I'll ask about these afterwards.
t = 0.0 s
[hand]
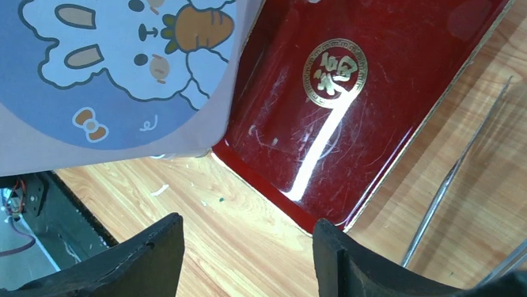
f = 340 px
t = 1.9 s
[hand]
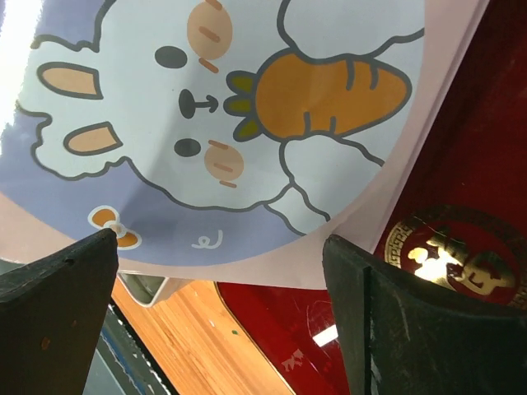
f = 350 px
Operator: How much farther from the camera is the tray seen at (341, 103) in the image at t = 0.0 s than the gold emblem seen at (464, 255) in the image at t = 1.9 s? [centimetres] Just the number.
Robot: 13.8
